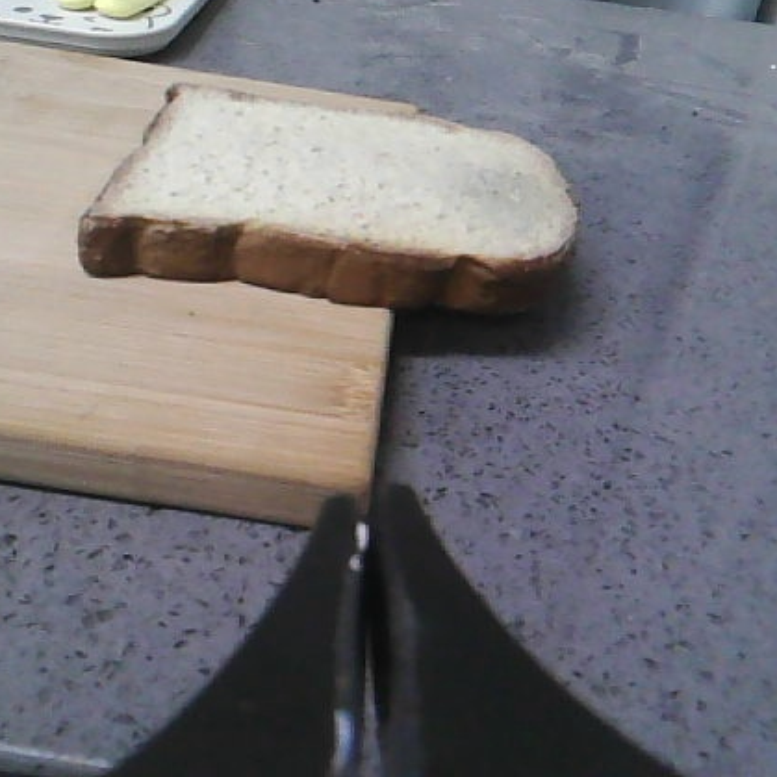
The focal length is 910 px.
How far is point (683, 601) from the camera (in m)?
0.195
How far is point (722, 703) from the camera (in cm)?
17.5
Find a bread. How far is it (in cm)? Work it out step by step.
Position in the image: (336, 199)
Edges: (110, 178), (575, 225)
Apparent size = sqrt((575 - 110)**2 + (225 - 178)**2) = 467 px
True size ~ 13.6 cm
Depth = focal length * true size / apparent size = 910 * 13.6 / 467 = 26.5 cm
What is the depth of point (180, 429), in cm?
19.8
